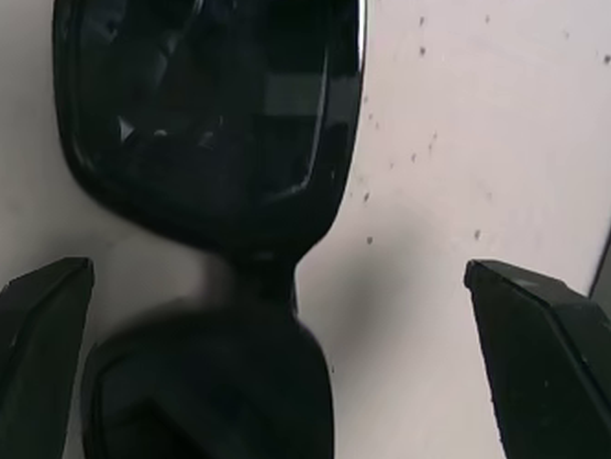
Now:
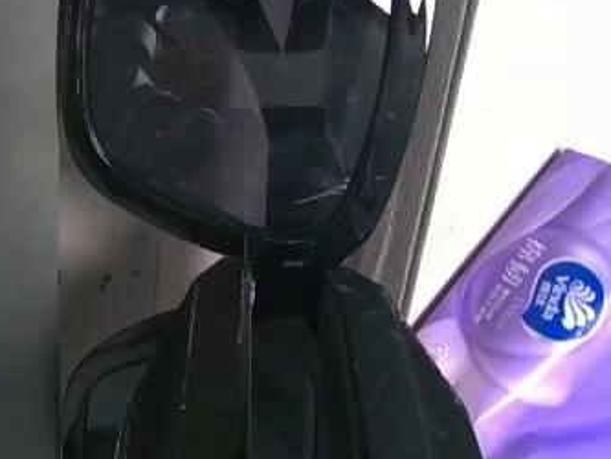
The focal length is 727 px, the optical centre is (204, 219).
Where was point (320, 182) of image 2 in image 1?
moved
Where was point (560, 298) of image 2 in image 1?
out of view
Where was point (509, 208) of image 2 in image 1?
out of view
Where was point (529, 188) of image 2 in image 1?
out of view
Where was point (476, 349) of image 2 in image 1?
out of view
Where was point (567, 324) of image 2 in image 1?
out of view
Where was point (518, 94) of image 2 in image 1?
out of view
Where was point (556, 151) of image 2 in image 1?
out of view
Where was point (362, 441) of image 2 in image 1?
on the gripper
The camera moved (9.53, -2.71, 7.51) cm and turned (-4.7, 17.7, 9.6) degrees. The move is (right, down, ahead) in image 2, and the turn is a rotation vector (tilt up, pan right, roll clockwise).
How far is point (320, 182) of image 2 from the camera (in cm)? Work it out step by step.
Match in image 1: it moved, so can't triangulate
Estimated depth ≈ 11.5 cm
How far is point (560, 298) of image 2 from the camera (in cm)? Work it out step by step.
Match in image 1: out of view, so can't triangulate
Estimated depth ≈ 22.4 cm
